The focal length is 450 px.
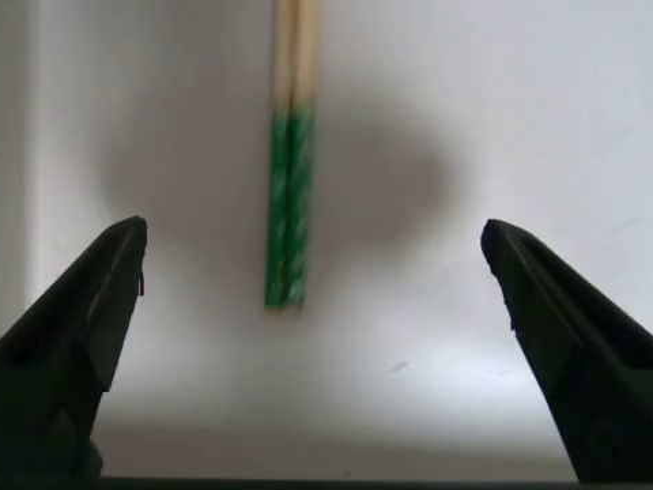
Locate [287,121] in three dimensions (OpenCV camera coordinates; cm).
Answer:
(-1.5, -4.7, 17.0)

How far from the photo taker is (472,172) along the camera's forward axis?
0.18 meters

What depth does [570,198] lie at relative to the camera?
0.625ft

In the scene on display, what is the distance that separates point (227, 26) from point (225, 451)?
6.84 inches

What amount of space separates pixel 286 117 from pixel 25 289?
0.12 metres

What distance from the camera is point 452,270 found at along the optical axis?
19.0 centimetres

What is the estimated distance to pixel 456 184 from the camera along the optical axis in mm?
186

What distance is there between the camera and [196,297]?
7.01 inches

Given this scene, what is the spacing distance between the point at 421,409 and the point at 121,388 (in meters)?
0.13

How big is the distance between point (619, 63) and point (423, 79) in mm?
76

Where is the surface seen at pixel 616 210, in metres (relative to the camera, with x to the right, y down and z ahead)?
(0.118, -0.014, 0.192)

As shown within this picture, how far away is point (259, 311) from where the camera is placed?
18.4 cm

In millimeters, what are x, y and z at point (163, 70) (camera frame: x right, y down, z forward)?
(-61, -66, 163)

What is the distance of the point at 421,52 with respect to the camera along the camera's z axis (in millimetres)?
175

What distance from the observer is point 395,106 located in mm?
178

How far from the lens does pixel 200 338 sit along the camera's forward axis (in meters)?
0.18

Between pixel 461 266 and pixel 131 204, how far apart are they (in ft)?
0.45

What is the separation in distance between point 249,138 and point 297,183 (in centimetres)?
2.6
